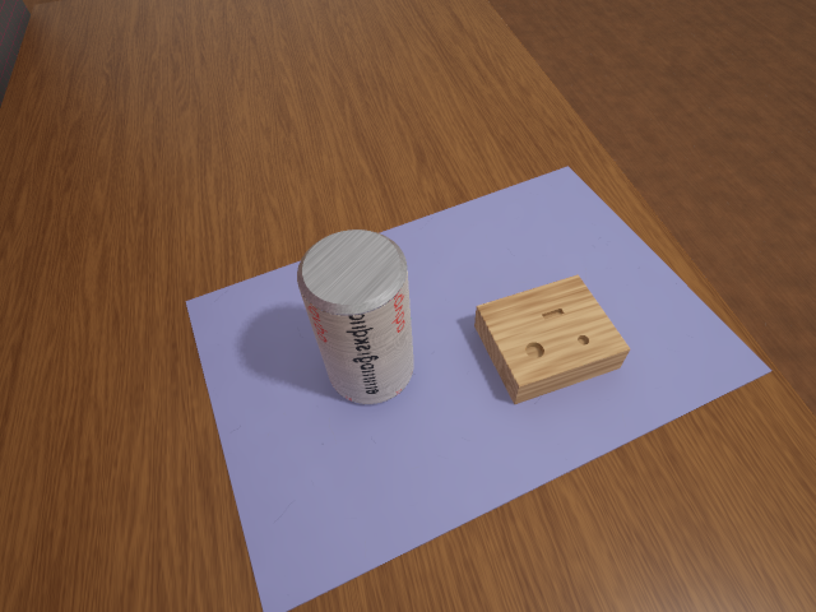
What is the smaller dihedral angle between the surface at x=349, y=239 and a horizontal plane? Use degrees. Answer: 0°
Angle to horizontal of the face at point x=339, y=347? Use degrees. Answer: 90°
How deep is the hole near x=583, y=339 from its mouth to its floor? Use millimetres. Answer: 6 mm
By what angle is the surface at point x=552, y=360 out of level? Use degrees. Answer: 0°
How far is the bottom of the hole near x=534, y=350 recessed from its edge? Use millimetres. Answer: 6 mm
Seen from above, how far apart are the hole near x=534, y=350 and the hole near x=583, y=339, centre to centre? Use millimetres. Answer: 37 mm
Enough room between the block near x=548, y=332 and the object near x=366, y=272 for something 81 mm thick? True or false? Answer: False
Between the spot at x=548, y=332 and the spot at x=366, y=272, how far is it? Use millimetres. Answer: 156 mm
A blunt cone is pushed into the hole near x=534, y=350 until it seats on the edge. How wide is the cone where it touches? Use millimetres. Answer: 13 mm
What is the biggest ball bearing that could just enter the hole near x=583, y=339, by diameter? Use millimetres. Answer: 8 mm
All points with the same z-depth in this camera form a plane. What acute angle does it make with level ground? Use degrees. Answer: 36°
